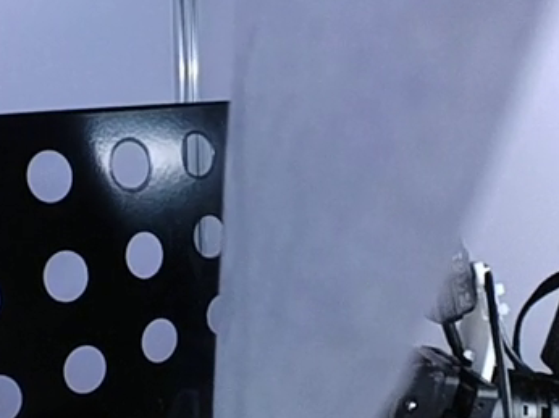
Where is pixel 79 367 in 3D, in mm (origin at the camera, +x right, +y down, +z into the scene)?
(-84, 71, 222)

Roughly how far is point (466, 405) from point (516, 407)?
0.147ft

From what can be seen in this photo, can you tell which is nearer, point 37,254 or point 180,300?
point 37,254

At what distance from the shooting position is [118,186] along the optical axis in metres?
0.242

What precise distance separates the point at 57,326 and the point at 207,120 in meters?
0.133

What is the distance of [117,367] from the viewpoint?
238 mm

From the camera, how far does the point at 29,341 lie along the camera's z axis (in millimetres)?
205

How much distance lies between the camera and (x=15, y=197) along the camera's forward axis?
0.663ft

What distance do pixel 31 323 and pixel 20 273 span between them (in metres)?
0.021

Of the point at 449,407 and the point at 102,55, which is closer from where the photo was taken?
the point at 449,407

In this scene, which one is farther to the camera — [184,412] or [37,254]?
[37,254]

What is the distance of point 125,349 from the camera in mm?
242

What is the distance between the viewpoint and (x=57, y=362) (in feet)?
0.703

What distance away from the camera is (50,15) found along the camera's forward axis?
60.8cm

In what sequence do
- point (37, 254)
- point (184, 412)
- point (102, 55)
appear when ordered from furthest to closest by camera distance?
point (102, 55) → point (37, 254) → point (184, 412)

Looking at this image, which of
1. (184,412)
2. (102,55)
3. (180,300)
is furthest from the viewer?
(102,55)

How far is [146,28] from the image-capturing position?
2.553ft

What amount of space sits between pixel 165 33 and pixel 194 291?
0.644 meters

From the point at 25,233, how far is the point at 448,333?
234 mm

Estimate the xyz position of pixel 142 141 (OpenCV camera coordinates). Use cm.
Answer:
(-6.4, -3.2, 25.4)

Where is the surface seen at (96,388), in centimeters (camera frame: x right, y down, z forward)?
(-7.9, 8.2, 22.8)

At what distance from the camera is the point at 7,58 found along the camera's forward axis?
21.99 inches

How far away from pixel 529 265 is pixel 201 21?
62.0 cm
